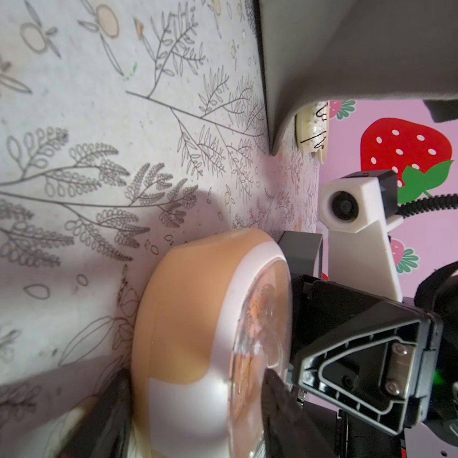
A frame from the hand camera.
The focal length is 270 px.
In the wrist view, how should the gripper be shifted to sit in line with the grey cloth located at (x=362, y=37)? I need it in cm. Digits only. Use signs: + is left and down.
[-11.2, -11.3]
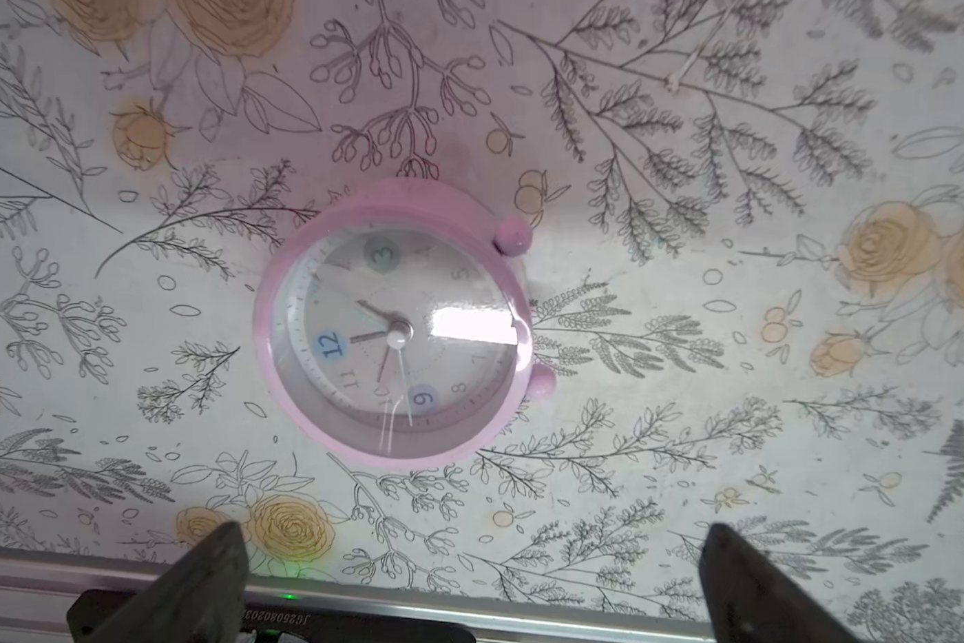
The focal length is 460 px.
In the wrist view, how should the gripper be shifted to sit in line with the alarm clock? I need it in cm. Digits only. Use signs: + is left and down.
[2.6, -0.7]
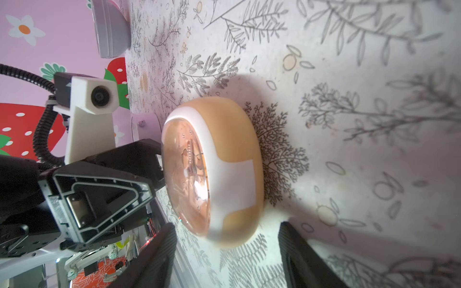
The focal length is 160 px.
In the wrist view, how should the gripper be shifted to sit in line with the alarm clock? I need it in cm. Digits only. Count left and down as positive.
[0.9, -4.3]
